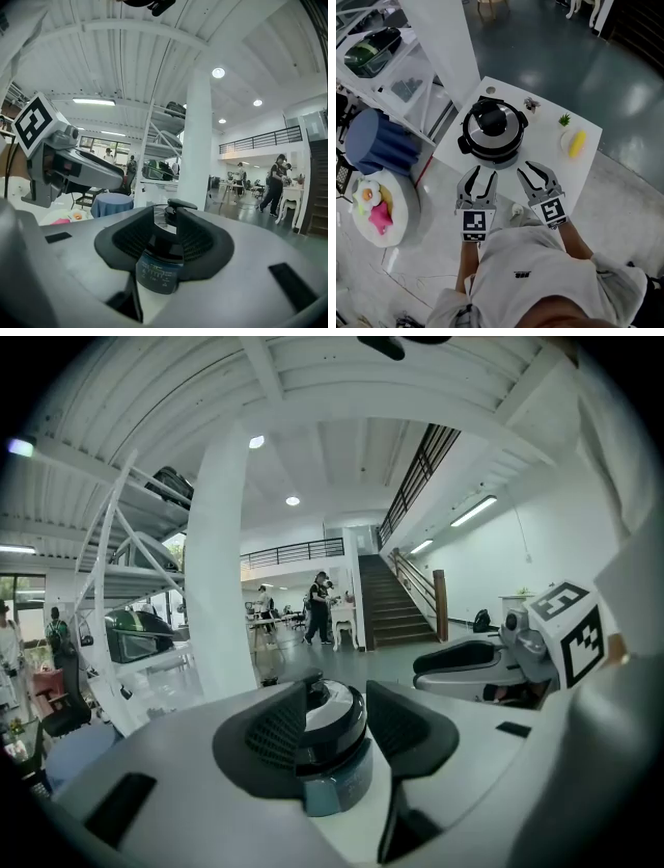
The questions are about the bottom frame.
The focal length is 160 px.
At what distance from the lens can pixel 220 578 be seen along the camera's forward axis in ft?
2.405

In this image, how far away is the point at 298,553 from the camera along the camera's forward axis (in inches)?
253.53

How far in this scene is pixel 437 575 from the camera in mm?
2442

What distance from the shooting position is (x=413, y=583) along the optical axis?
3.608m

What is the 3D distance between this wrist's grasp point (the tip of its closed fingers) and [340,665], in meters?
2.228

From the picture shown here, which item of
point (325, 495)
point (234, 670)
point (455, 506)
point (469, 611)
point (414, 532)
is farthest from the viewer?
point (325, 495)

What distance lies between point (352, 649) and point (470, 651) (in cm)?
276.5

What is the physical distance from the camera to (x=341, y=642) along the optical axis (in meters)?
3.292

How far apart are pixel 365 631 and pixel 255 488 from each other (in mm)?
6463

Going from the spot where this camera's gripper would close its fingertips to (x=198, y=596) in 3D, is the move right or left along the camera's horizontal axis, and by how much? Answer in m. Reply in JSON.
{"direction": "left", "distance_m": 0.708}

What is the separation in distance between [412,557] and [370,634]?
14.079 feet

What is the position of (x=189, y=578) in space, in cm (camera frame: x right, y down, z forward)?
(-77.0, -13.5, 65.3)

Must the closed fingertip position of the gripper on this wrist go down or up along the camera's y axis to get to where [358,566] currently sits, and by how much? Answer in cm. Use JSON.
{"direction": "up", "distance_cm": 68.4}

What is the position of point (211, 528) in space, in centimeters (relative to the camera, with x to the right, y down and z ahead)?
(-66.2, -40.8, 67.6)

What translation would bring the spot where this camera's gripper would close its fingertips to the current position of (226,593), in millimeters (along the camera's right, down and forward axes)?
(-603, -113, 657)

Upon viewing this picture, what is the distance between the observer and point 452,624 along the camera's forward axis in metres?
3.399

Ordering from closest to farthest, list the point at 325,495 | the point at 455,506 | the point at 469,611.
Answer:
the point at 455,506
the point at 469,611
the point at 325,495

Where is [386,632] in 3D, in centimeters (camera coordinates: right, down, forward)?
(98.5, 54.4, 285.7)

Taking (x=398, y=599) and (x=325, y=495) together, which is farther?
(x=325, y=495)

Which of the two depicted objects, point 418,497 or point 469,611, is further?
point 469,611

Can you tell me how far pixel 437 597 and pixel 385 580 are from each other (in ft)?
7.325

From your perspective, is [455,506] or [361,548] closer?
[455,506]

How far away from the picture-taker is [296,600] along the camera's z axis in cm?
653.0

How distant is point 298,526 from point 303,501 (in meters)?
1.115

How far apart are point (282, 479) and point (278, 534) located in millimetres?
2333

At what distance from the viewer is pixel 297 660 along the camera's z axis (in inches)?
98.75

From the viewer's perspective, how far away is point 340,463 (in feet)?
14.859
